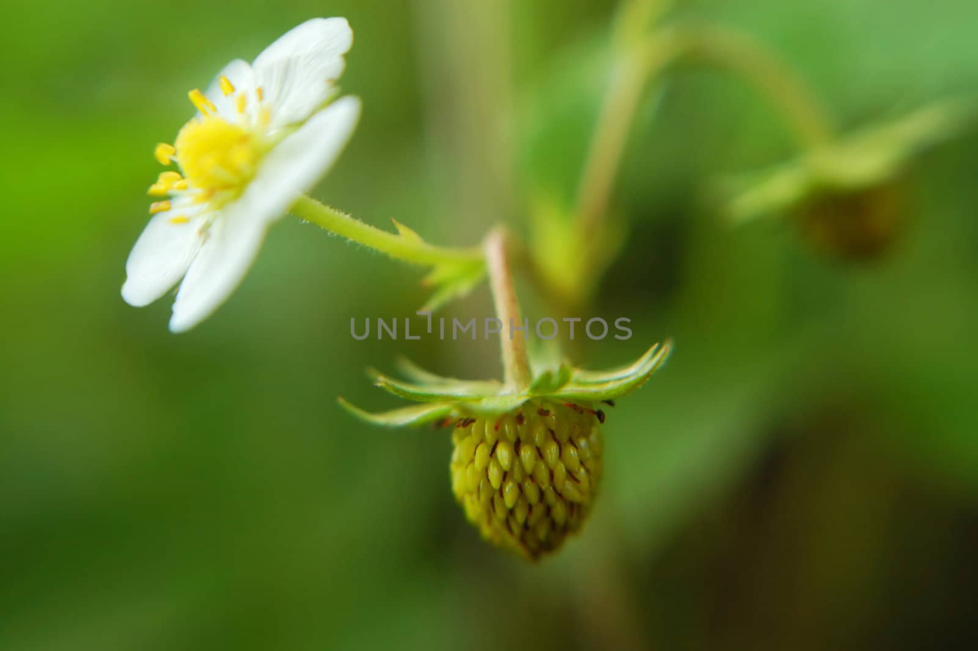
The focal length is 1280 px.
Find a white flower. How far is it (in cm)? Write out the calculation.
Pixel: (242, 167)
Edge pixels: (140, 306), (340, 18)
Size in pixels = sqrt((340 - 140)^2 + (306 - 18)^2) = 351 px
Physical size: about 1.6 cm
Distance from the camera = focal length * physical size / size in pixels = 1280 * 1.6 / 351 = 5.8 cm
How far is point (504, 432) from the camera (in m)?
0.059
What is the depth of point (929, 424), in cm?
8.8
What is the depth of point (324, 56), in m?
0.058
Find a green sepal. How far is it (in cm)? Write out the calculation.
Pixel: (502, 394)
Edge pixels: (343, 406), (663, 362)
Size in pixels = sqrt((663 - 343)^2 + (406 - 362)^2) = 323 px
Physical size: about 1.4 cm
Distance from the camera = focal length * physical size / size in pixels = 1280 * 1.4 / 323 = 5.5 cm
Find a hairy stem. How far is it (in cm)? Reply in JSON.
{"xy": [381, 237], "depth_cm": 6.0}
